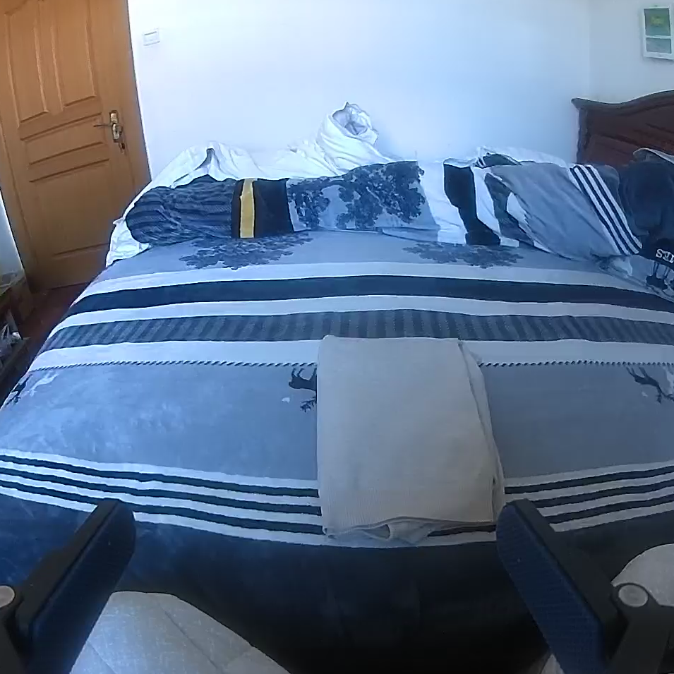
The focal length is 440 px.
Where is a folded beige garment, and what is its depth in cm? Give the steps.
Pixel: (404, 435)
Opposite edges: (316, 441), (494, 441)
Apparent span = 494 - 316 = 178 px
Physical span ≈ 22.0 cm
Depth = focal length * physical span / apparent span = 440 * 22.0 / 178 = 54.4 cm
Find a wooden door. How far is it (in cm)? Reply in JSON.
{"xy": [62, 108], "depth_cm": 168.5}
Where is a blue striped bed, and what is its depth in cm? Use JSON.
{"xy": [196, 411], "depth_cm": 62.9}
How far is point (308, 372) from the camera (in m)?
0.690
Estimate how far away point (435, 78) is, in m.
1.692
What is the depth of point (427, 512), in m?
0.440
